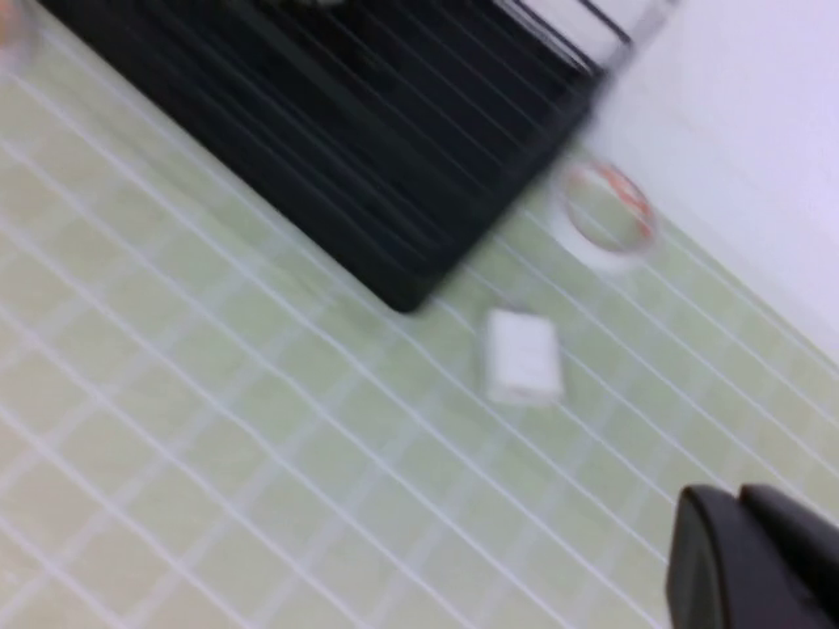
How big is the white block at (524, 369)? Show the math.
Real span ≈ 6.0 cm
Edge pixels: (524, 313), (524, 404)
Span in pixels = 404 - 313 = 91 px
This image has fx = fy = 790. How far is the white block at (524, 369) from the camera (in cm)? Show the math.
Distance = focal length · real span / span in pixels = 790 · 6.0 / 91 = 52.1 cm
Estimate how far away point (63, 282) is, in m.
0.46
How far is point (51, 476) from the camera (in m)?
0.41
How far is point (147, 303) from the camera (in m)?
0.47
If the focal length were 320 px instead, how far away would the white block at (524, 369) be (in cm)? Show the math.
Distance = focal length · real span / span in pixels = 320 · 6.0 / 91 = 21.1 cm
